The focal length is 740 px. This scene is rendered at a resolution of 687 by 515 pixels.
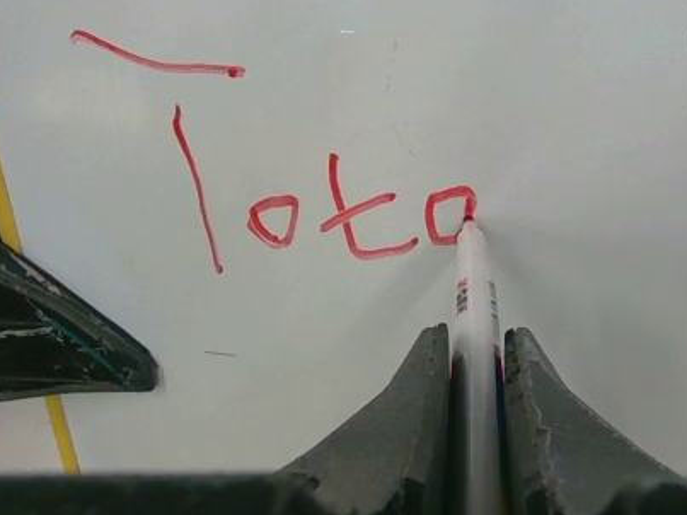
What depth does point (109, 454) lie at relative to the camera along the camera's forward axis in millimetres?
299

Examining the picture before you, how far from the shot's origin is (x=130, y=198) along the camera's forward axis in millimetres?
243

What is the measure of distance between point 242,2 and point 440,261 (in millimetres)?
89

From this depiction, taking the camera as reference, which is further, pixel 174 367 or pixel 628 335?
pixel 174 367

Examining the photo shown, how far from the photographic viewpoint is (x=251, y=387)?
264mm

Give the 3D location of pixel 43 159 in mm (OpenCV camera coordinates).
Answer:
(-89, -30, 246)

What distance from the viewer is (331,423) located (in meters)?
0.261

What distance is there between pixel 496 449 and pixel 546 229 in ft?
0.367

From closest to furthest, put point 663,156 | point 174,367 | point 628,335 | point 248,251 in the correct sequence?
1. point 663,156
2. point 628,335
3. point 248,251
4. point 174,367

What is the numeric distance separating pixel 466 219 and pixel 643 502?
17.8cm

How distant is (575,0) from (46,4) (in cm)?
14.5

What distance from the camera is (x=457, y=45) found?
19.0cm

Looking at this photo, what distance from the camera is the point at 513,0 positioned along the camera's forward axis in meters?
0.180

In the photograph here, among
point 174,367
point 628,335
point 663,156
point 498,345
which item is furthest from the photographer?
point 174,367

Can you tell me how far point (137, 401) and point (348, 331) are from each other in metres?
0.089

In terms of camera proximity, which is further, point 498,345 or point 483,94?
point 483,94

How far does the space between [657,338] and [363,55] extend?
0.117 metres

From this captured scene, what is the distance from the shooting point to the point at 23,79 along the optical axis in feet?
0.772

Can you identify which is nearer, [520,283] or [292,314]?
[520,283]

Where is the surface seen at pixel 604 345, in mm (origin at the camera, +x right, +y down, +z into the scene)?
(79, 27, 213)

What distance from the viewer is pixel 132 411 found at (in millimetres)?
285

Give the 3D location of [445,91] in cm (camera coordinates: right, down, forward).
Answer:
(2.8, -4.4, 19.6)

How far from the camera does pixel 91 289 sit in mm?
264
